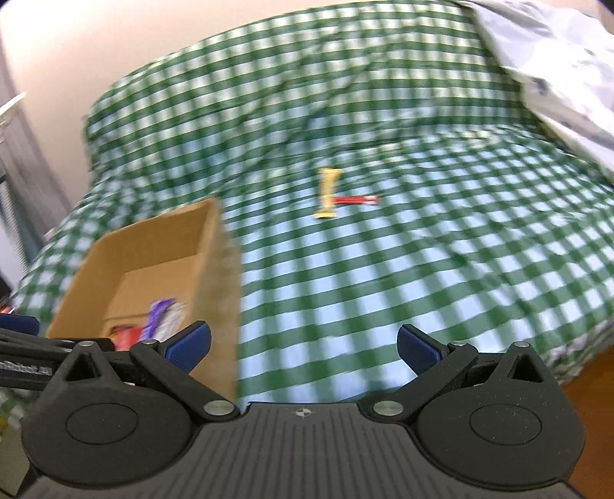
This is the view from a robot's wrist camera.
The distance from the camera to the spot at (x=259, y=71) is 614 mm.
The range from the camera to the spot at (x=445, y=241) is 433 mm.
The z-distance from the camera to the spot at (x=483, y=41) is 563 mm.
